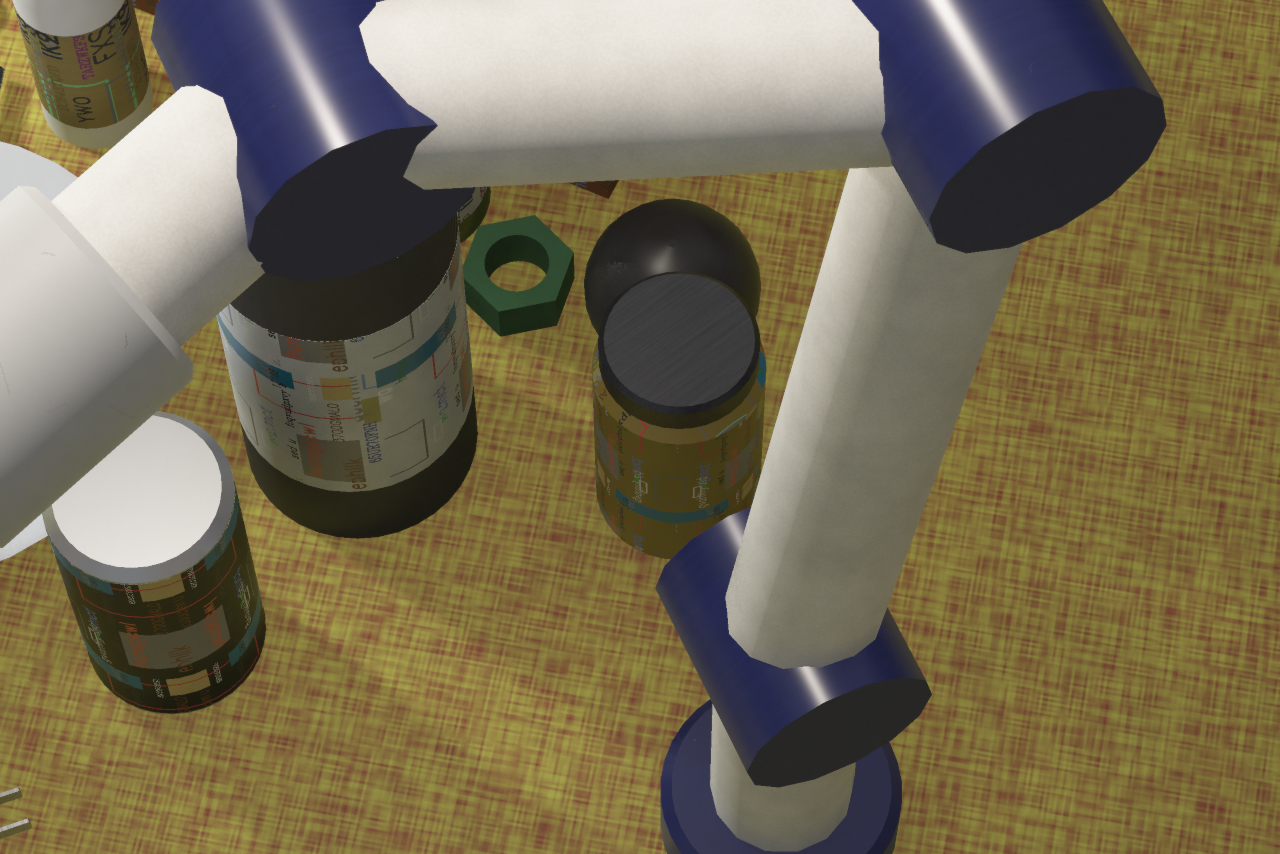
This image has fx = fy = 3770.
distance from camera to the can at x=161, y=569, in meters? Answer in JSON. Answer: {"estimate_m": 1.27}
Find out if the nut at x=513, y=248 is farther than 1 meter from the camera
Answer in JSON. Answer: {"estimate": true}
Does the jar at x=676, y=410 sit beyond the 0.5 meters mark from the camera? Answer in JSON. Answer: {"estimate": true}
